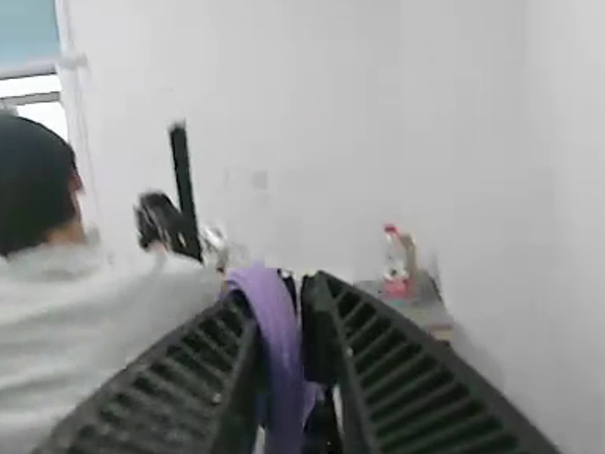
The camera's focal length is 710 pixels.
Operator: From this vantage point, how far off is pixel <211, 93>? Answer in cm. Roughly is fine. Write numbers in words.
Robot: one hundred ninety-seven centimetres
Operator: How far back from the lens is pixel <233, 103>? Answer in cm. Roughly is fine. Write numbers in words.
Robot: one hundred ninety-six centimetres
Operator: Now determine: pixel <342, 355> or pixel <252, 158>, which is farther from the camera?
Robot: pixel <252, 158>
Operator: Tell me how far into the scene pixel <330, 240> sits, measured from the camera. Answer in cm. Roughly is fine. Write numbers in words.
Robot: one hundred ninety-five centimetres
